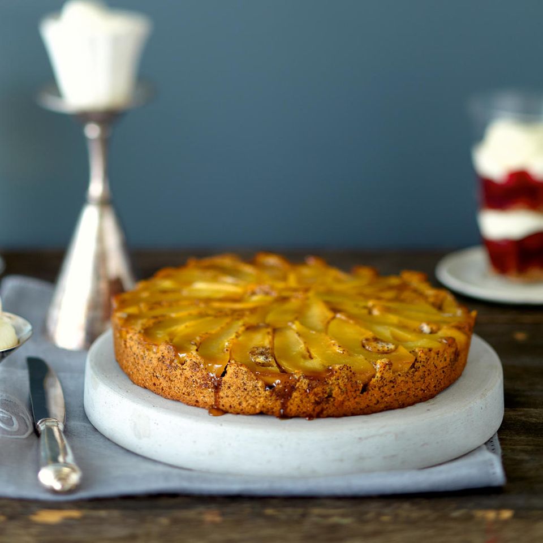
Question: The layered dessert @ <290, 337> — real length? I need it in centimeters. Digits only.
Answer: 24.1

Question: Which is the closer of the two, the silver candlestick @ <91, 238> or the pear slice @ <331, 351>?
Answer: pear slice

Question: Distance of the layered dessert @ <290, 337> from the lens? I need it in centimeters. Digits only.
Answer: 87.9

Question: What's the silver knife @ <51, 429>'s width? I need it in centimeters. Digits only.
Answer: 1.8

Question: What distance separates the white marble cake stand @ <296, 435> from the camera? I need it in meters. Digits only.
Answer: 0.801

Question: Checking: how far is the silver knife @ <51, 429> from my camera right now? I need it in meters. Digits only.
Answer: 0.842

